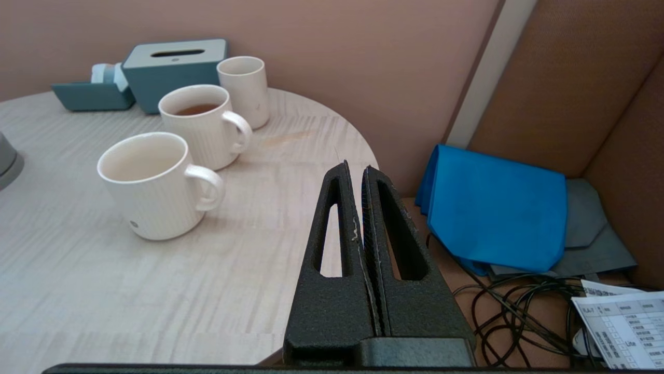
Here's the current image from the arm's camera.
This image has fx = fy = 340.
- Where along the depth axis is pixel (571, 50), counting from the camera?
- 60.7 cm
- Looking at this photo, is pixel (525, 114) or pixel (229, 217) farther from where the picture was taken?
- Pixel (525, 114)
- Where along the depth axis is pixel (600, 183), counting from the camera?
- 76.1 cm
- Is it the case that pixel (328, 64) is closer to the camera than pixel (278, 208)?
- No
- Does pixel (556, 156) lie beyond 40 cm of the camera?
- Yes
